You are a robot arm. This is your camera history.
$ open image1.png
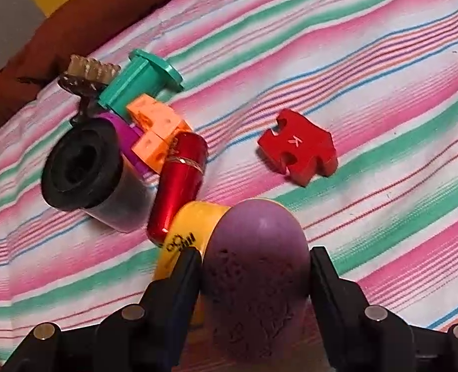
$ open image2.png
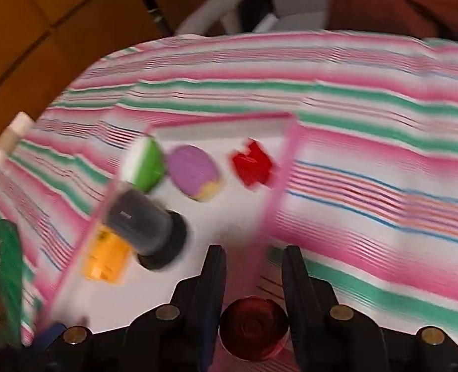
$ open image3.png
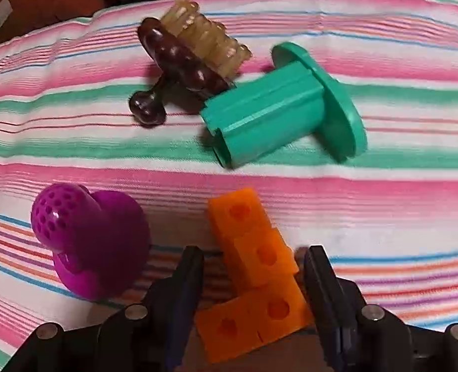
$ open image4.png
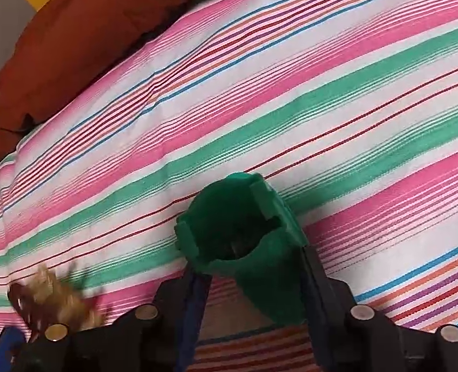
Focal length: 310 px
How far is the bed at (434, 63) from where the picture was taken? approx. 0.122 meters
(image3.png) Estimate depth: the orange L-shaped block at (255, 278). approx. 0.101 meters
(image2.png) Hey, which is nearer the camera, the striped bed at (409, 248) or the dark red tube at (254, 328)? the dark red tube
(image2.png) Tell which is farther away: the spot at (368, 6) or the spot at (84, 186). the spot at (84, 186)
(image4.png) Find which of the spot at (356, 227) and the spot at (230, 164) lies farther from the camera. the spot at (230, 164)
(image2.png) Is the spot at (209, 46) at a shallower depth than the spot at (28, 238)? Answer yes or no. no
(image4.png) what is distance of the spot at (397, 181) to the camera approx. 0.120 meters
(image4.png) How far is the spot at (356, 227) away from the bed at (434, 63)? approx. 0.095 meters
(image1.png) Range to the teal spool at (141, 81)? approx. 0.236 meters
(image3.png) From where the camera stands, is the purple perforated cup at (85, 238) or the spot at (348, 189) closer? the purple perforated cup at (85, 238)
